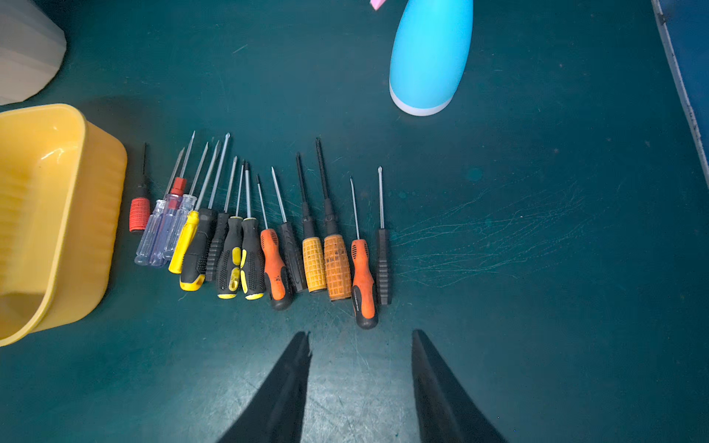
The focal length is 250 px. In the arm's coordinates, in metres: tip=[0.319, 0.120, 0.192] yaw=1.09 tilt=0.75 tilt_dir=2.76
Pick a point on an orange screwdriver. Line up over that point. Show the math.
Orange screwdriver: pixel (362, 284)
Spot straight below the gripper: (369, 317)
Error right in the image ≈ -0.007 m
Error up in the image ≈ 0.031 m
Image right, in the arm's axes = (cos(yaw), sin(yaw)) = (cos(1.09), sin(1.09)) = (0.462, 0.887)
Image up, in the arm's axes = (-sin(yaw), cos(yaw)) = (-0.887, 0.462)
Move = error right * image right + error up * image up = -0.007 * (0.462, 0.887) + 0.031 * (-0.887, 0.462) = (-0.031, 0.008) m
New position = tip + move = (0.319, 0.120) + (-0.031, 0.008) = (0.288, 0.128) m
Distance to move = sqrt((-0.031)^2 + 0.008^2) = 0.032 m
Lined up to begin with (within 0.02 m)? 0.032 >= 0.02, so no
